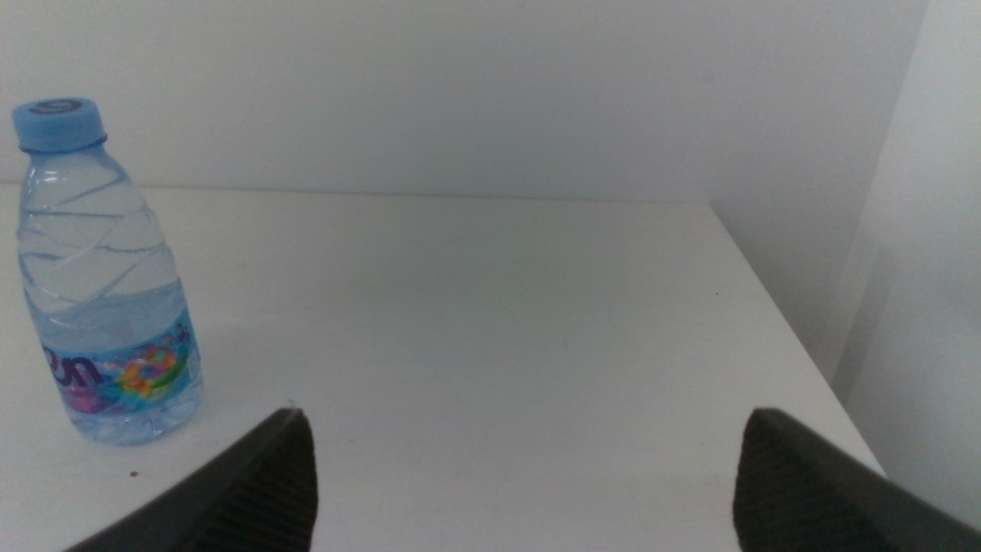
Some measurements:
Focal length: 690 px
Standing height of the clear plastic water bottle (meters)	0.16
